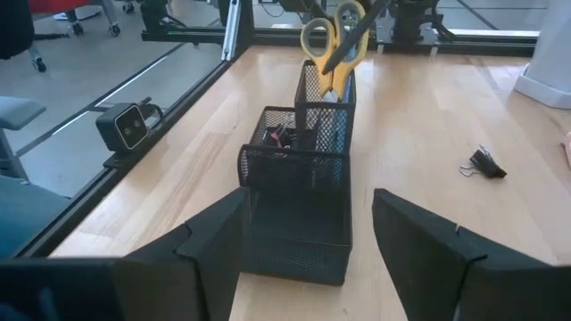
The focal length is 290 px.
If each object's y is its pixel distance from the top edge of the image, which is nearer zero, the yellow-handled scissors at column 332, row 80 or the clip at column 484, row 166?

the yellow-handled scissors

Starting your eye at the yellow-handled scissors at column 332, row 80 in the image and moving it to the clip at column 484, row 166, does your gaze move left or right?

right

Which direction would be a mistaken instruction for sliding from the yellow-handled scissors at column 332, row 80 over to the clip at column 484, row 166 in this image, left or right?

left

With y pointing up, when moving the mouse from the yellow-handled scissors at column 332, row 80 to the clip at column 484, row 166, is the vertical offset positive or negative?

negative

